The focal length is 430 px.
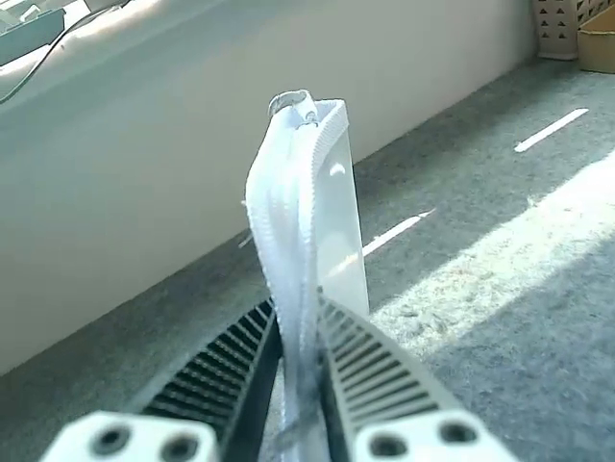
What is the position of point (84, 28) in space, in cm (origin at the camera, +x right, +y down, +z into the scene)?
(-19.0, -17.1, 37.1)

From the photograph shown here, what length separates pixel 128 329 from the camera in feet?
1.53

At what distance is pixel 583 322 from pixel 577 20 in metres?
0.44

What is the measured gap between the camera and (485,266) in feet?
1.14

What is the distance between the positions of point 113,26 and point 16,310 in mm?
314

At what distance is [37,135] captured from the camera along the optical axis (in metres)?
0.41

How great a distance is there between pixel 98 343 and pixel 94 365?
0.109 ft

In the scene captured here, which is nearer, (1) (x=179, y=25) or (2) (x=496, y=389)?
(2) (x=496, y=389)

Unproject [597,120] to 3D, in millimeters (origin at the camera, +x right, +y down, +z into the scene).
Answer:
(294, -110, 441)

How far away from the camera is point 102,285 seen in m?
0.49

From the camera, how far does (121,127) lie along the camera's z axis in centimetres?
43.8

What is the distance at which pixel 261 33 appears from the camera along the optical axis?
456 millimetres

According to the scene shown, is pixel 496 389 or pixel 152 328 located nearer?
pixel 496 389

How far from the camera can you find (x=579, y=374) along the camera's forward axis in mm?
254

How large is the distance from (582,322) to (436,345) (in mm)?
92

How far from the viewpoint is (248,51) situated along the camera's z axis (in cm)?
45.8

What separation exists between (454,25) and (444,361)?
0.44 metres

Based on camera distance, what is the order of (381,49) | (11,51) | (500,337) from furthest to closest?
(381,49)
(11,51)
(500,337)

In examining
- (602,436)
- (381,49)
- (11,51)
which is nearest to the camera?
(602,436)

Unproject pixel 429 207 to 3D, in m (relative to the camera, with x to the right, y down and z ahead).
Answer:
(0.122, -0.022, 0.435)

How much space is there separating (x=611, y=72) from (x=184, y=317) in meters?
0.55

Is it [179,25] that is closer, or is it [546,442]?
[546,442]

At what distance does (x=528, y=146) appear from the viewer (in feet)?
1.49
